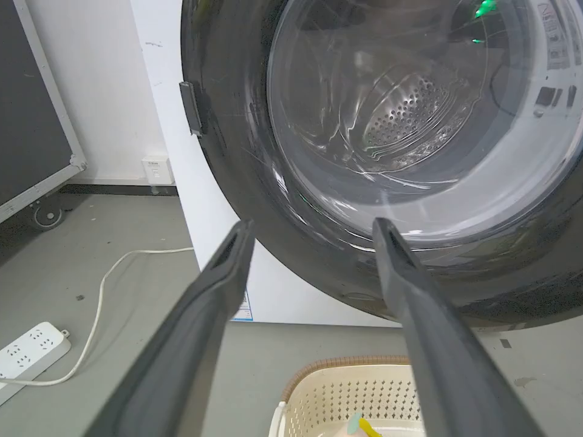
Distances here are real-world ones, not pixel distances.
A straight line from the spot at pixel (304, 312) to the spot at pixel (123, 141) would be 89.1 centimeters long.
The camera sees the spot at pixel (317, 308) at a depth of 57.4 centimeters.
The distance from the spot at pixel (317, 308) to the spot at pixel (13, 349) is 61.8 centimeters.
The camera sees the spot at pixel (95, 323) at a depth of 69.7 centimeters.
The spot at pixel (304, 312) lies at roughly 58.5 centimeters from the camera.
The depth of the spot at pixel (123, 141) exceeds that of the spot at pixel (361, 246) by 63.7 centimeters.
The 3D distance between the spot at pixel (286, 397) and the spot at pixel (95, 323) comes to 53.5 centimeters.
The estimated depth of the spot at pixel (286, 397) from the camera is 37.8 centimeters.
